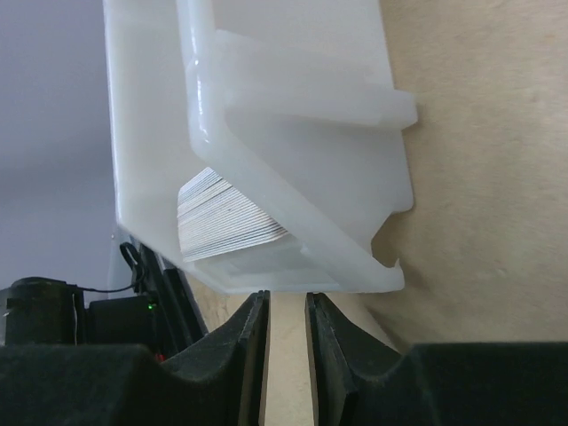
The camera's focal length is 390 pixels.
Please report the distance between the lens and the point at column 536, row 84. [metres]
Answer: Approximately 0.099 metres.
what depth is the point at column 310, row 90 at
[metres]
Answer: Approximately 0.107 metres.
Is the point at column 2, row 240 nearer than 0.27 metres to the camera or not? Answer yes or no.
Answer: No.
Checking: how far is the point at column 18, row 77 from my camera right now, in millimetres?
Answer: Approximately 470 millimetres.
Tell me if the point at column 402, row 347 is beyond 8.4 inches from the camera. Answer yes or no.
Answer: No.
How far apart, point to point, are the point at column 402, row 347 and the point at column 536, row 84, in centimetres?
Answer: Approximately 9.4 centimetres.
